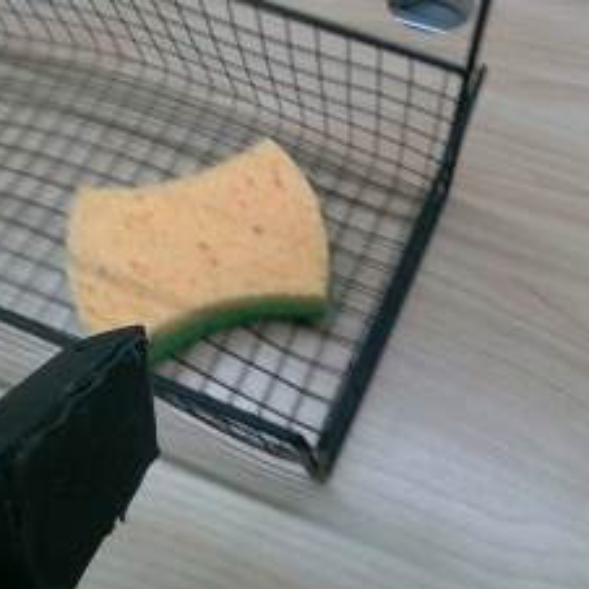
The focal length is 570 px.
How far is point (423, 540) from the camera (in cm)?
20.5
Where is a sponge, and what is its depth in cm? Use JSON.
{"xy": [199, 248], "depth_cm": 21.9}
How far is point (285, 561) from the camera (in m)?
0.202
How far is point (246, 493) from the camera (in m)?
0.212
